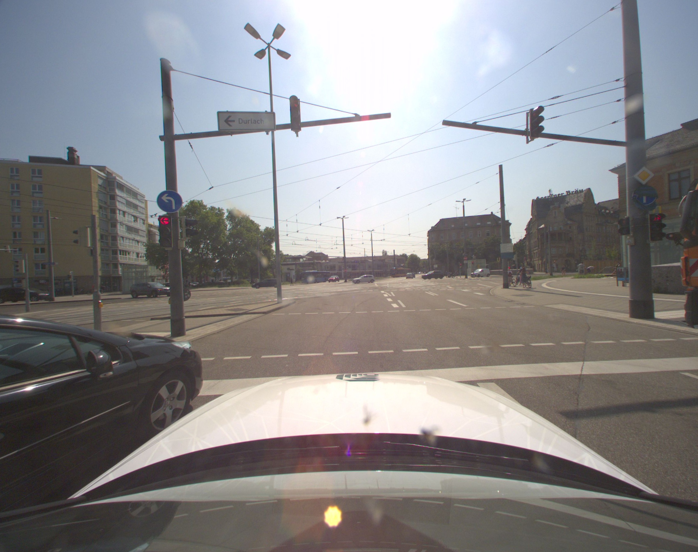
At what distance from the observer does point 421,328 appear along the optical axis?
7.35 m

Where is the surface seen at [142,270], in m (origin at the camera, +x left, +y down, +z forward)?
(32.14, -0.59, 39.66)

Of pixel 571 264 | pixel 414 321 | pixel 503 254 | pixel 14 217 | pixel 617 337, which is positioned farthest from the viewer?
pixel 571 264

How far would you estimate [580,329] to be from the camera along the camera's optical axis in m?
6.99

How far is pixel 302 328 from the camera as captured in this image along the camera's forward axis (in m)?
7.76

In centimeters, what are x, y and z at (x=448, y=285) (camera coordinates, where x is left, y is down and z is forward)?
(-1015, 118, 2800)

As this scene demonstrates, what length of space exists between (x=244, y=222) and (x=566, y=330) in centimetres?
7102

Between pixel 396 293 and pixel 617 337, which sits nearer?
pixel 617 337

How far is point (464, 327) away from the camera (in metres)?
7.35

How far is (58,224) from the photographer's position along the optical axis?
46.0 m

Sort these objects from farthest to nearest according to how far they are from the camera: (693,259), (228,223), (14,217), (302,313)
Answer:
(228,223)
(14,217)
(302,313)
(693,259)

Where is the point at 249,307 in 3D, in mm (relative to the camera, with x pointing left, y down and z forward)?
(5056, 1565, 12619)

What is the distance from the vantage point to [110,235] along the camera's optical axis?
170ft

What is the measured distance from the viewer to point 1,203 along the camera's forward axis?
144 ft

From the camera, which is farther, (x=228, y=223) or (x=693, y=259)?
(x=228, y=223)

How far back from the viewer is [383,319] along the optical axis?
352 inches

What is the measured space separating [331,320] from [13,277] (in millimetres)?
67028

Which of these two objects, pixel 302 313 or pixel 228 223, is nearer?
pixel 302 313

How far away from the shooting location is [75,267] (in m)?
46.5

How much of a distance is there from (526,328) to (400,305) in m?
6.60

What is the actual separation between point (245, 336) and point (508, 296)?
15.4 meters

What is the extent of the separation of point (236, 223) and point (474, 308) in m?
66.1

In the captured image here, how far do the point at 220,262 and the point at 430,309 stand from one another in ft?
206
